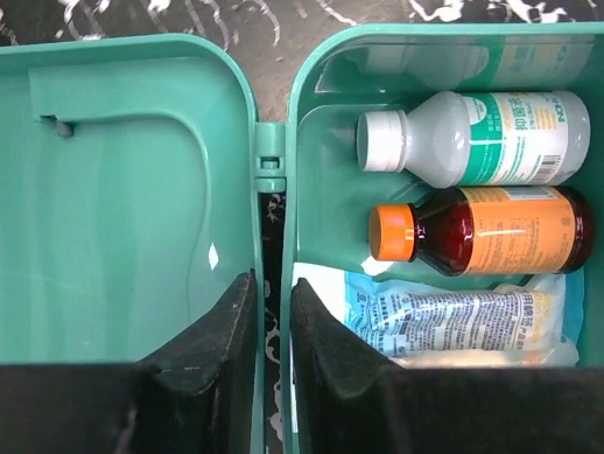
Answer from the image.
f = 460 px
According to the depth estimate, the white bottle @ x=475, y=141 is 20.0 centimetres from the camera.
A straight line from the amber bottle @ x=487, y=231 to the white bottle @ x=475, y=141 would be 4.1 centimetres long.
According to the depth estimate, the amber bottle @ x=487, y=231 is 20.9 centimetres from the camera.
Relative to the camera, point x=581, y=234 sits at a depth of 21.2 centimetres.
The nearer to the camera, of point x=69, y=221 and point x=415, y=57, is point x=415, y=57.
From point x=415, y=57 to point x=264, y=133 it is 6.2 centimetres.
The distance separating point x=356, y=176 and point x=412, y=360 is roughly 9.6 centimetres.
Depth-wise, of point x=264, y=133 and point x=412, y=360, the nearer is point x=264, y=133.
